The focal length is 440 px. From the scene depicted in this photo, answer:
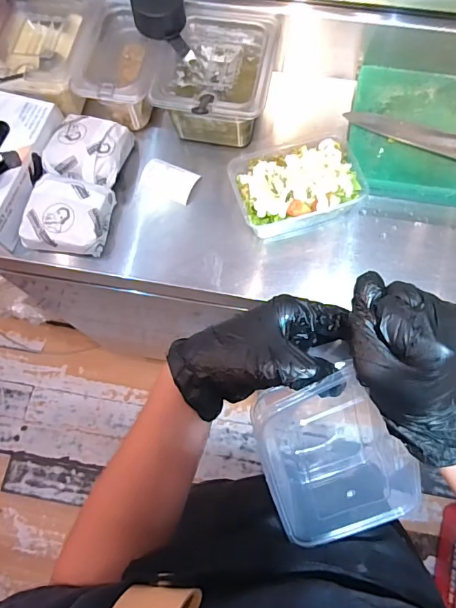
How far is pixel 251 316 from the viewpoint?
307 millimetres

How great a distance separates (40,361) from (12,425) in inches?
7.70

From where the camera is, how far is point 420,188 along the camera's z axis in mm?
594

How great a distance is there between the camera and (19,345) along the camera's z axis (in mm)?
1348

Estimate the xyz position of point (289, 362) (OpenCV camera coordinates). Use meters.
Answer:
(0.040, 0.038, 0.282)

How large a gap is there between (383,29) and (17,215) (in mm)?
565

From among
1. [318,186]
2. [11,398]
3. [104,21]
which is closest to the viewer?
[318,186]

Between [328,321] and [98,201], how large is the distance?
41.0 centimetres

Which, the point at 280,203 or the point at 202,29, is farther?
the point at 202,29

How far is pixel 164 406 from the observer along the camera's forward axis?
321 mm

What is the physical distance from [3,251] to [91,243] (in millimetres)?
131

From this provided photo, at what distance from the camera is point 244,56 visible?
0.616m

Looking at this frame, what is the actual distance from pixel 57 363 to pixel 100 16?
0.973 meters

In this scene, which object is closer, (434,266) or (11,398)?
(434,266)

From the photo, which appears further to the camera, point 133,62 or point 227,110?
point 133,62

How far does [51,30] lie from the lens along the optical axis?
2.140 ft

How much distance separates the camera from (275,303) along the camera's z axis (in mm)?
310

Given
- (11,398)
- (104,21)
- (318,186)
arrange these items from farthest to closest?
1. (11,398)
2. (104,21)
3. (318,186)

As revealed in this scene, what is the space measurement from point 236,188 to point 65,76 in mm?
278

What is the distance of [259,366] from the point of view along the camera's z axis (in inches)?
11.23

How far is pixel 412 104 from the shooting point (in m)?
0.633

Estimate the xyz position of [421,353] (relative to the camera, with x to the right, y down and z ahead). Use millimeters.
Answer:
(108, 27, 241)

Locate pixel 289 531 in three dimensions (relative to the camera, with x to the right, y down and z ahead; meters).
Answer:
(0.051, 0.185, 0.353)
